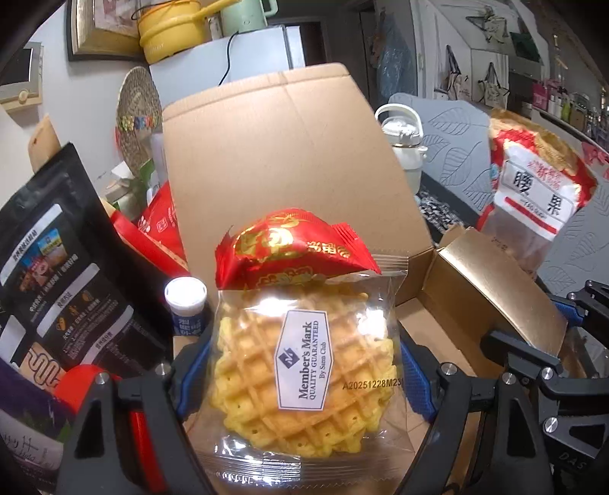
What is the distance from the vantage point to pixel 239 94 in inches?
8.01

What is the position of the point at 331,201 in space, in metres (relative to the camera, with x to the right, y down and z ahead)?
(0.025, -0.049, 0.204)

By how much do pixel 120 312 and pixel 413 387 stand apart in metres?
0.203

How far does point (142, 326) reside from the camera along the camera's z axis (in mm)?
163

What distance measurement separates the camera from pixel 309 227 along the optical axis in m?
0.095

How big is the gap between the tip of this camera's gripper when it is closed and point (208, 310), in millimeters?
91

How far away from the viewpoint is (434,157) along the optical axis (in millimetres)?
533

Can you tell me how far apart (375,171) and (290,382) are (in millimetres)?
202

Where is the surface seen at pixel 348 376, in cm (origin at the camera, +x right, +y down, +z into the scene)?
(1.8, 4.6, 8.2)

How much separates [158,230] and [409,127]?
455 millimetres

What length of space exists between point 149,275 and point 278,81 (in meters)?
0.241

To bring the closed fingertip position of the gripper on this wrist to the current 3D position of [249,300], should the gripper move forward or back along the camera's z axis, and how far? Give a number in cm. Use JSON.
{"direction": "back", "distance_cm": 3.5}

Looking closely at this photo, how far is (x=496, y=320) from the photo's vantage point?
0.501 feet

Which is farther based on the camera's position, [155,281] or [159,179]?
[159,179]

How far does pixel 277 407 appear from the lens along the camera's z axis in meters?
0.074

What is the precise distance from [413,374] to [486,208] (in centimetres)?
28.9

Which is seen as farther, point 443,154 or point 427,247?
point 443,154

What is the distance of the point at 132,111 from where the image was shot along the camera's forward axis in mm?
266

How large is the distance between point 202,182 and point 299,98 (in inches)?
5.39

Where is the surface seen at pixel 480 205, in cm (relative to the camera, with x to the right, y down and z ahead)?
(41.3, -12.2, 42.2)

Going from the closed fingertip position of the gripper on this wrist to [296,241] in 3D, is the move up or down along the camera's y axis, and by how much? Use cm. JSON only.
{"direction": "up", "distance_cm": 4.1}

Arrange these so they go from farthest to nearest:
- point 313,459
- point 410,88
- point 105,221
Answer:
point 410,88, point 105,221, point 313,459

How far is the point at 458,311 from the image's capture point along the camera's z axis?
0.673 feet

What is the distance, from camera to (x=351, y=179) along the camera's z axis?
208mm

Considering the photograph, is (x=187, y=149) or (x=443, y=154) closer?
(x=187, y=149)

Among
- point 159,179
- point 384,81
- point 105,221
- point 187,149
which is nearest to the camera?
point 105,221

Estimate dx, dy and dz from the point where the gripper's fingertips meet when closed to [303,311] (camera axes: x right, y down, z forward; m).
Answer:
(0.000, -0.013, -0.037)
